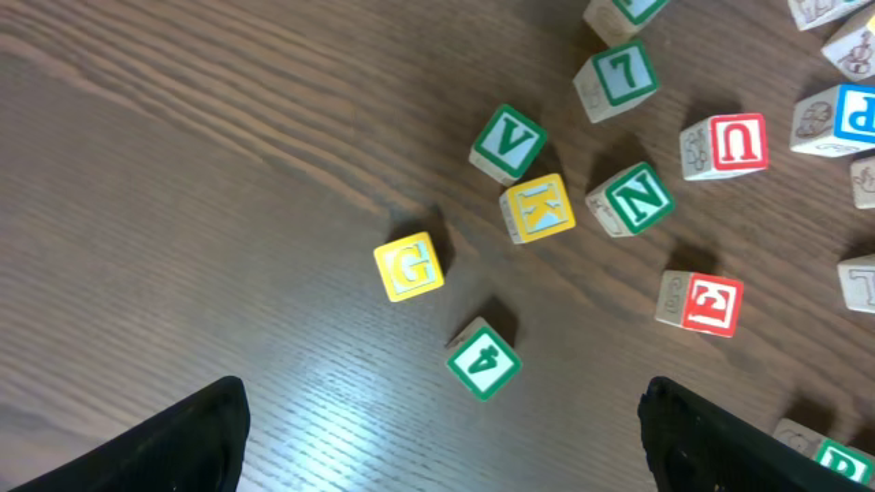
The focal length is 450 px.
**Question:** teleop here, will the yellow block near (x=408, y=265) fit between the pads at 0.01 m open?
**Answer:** no

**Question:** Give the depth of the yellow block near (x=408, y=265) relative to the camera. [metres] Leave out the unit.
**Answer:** 0.233

